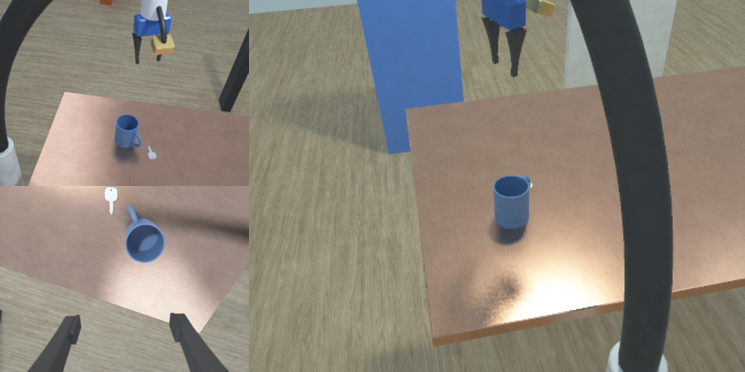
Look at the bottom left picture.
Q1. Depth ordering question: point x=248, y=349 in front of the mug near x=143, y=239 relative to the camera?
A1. no

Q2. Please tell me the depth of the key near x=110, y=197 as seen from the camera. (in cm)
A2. 38.1

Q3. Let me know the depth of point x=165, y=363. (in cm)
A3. 181.1

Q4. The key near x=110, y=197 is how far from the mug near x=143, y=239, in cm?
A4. 11.6

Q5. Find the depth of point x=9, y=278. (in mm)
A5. 1481

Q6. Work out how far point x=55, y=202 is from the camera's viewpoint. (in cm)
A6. 39.2

